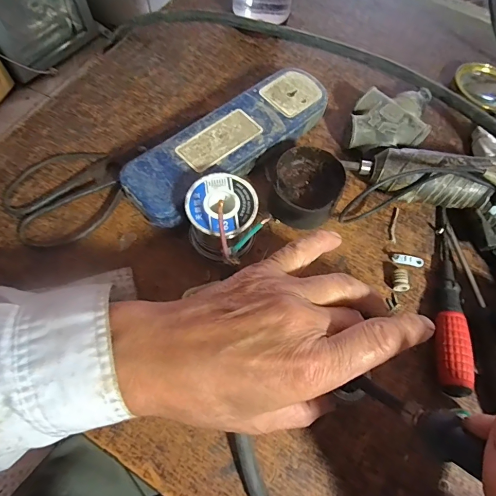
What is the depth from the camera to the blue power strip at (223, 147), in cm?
32.2
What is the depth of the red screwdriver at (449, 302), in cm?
28.2
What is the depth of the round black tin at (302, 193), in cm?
30.7
